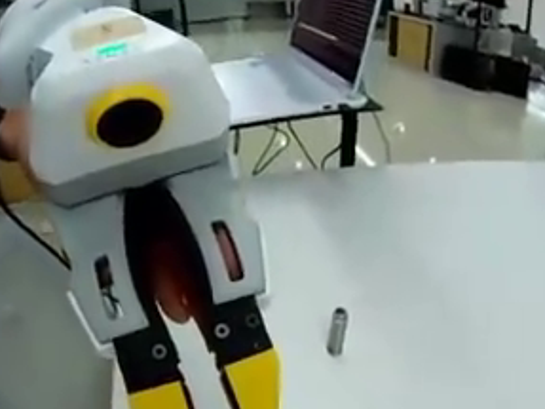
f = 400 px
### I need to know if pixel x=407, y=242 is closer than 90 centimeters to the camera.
Yep

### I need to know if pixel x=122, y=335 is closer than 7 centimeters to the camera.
Nope

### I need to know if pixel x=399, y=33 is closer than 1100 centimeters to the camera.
Yep

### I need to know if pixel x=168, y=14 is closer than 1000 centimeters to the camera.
Yep

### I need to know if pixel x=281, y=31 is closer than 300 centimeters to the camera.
Nope

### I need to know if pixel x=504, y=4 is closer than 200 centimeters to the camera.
Nope

